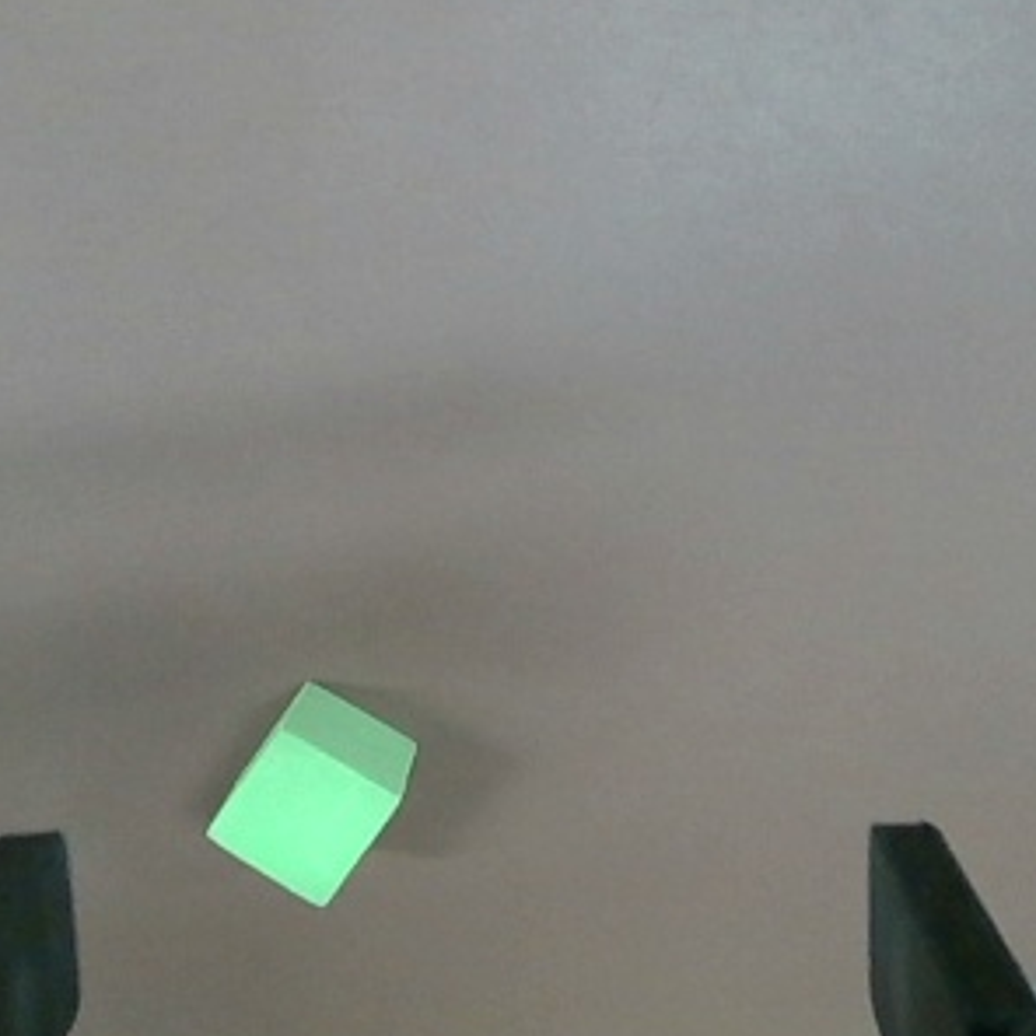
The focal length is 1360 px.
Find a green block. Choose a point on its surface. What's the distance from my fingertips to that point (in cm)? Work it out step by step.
Where the fingertips would meet: at (475, 845), depth ≈ 16.4 cm
Green block: at (313, 803), depth ≈ 56.0 cm
Forward = object depth - fingertip depth = 56.0 - 16.4 = 39.6 cm
Right of the fingertips ≈ -9.4 cm
Down from the fingertips ≈ 12.7 cm
Total distance = √(forward² + right² + down²) = √(39.6² + (-9.4)² + 12.7²) = 42.6 cm
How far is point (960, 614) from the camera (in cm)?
61.3
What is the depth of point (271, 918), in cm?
63.4
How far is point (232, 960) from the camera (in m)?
0.64
